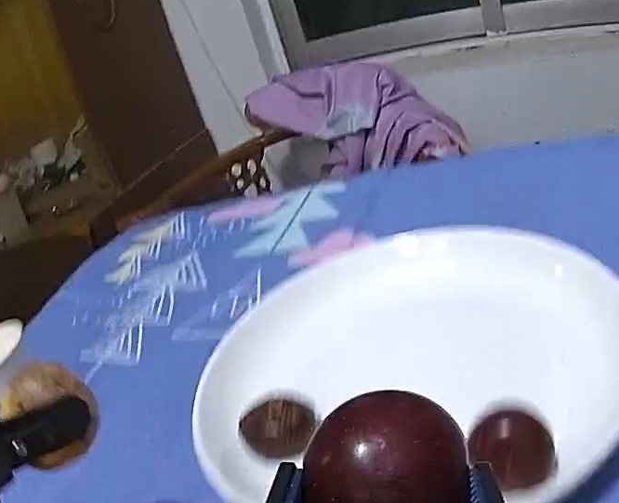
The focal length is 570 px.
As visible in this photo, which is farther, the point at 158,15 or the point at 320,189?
the point at 158,15

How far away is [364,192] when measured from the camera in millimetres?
581

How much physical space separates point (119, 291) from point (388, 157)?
63.0cm

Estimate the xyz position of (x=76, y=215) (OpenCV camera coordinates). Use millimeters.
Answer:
(-529, -94, 1229)

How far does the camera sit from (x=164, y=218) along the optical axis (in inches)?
29.71

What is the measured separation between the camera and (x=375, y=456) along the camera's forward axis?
0.106 meters

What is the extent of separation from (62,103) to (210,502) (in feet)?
3.787

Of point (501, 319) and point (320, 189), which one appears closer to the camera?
point (501, 319)

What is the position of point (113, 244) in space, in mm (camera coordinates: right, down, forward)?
(-258, -14, 726)

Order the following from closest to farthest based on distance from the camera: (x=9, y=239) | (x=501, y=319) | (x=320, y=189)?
(x=501, y=319) → (x=320, y=189) → (x=9, y=239)

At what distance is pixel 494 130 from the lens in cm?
134.7

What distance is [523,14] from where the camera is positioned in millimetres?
1265

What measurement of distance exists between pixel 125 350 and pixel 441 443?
42.9 cm

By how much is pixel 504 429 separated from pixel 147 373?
308 millimetres

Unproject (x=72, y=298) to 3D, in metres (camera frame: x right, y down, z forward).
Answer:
(-0.278, 0.047, 0.627)

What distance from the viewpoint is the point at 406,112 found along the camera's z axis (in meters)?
1.064

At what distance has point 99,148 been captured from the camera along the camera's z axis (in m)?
1.234

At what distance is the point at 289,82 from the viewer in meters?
1.207

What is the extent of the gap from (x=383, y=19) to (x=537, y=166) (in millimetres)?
1068

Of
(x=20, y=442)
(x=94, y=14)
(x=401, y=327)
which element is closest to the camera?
(x=20, y=442)

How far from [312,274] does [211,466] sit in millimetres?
175

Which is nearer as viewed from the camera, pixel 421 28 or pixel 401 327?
pixel 401 327

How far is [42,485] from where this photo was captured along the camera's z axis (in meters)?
0.361
